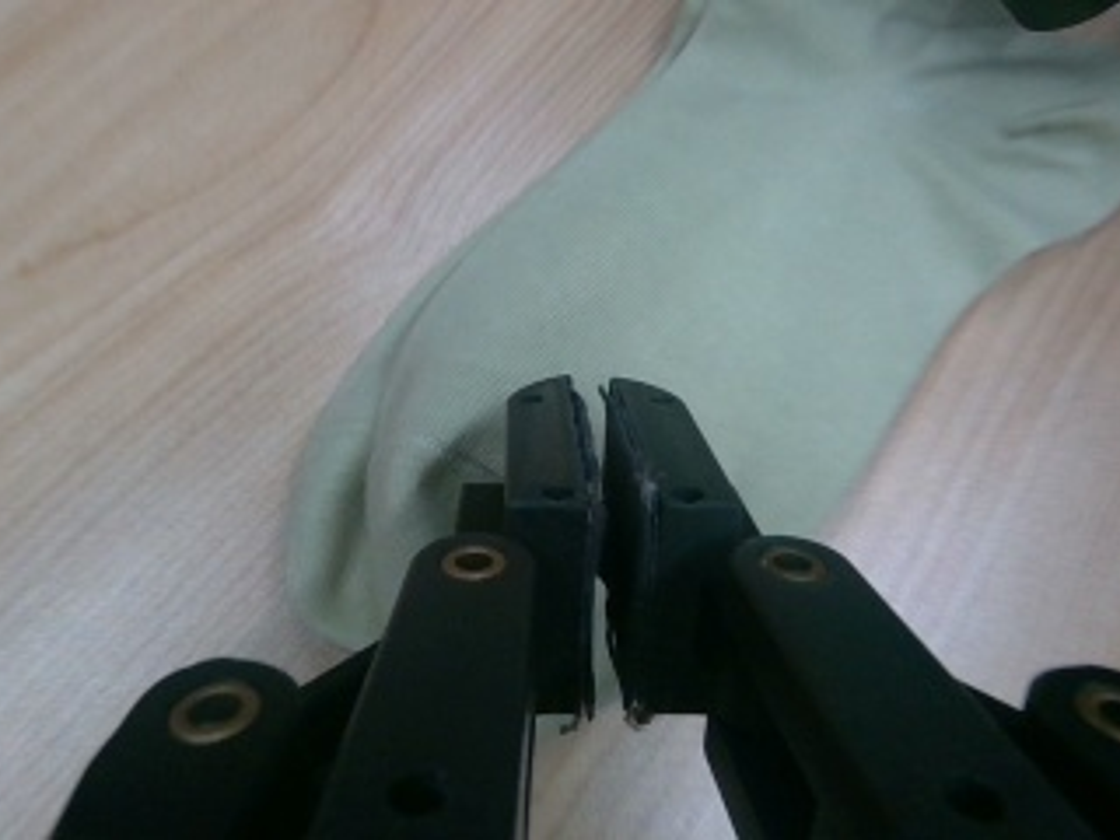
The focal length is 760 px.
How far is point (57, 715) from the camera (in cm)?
11.8
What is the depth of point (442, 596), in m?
0.07
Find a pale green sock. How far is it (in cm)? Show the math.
Pixel: (866, 145)
Edge pixels: (554, 175), (856, 472)
Span in the image = sqrt((856 - 554)^2 + (472 - 175)^2) = 424 px
Physical span ≈ 8.2 cm
Distance = focal length * physical span / span in the image = 760 * 8.2 / 424 = 14.7 cm
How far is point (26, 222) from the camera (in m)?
0.15
